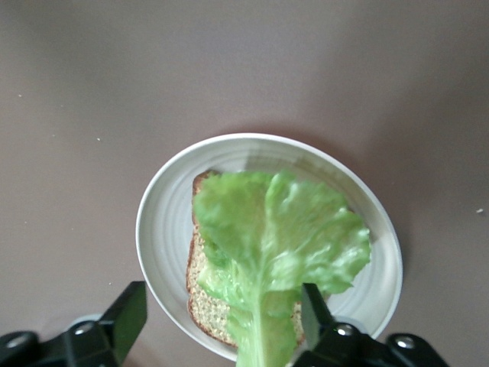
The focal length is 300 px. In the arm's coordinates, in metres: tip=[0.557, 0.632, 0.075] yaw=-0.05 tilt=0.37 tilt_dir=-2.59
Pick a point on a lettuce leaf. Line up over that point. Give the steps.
Lettuce leaf: pixel (277, 232)
Spot straight below the gripper: (247, 256)
Gap right in the image ≈ 0.018 m
Gap up in the image ≈ 0.016 m
Image right, in the arm's axes = (cos(yaw), sin(yaw)) = (cos(-0.05), sin(-0.05)) = (0.999, -0.050)
Image up, in the arm's axes = (-sin(yaw), cos(yaw)) = (0.050, 0.999)
Move = gap right × image right + gap up × image up = 0.018 × (0.999, -0.050) + 0.016 × (0.050, 0.999) = (0.019, 0.015) m
Target = tip + move = (0.557, 0.632) + (0.019, 0.015) = (0.576, 0.647) m
Distance to move = √(0.019² + 0.015²) = 0.024 m
Lined up before the move (within 0.02 m)? 0.024 ≥ 0.02, so no
